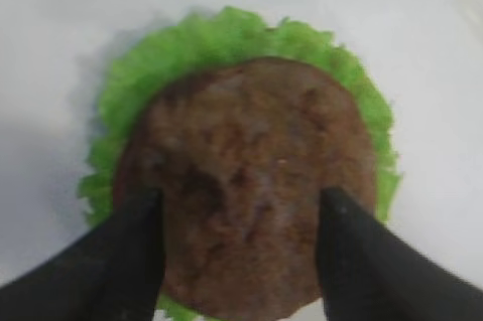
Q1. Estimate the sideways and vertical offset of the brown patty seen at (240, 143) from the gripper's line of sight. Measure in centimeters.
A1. left 0.1 cm and up 0.5 cm

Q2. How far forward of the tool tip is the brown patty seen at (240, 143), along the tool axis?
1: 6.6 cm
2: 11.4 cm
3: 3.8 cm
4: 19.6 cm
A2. 3

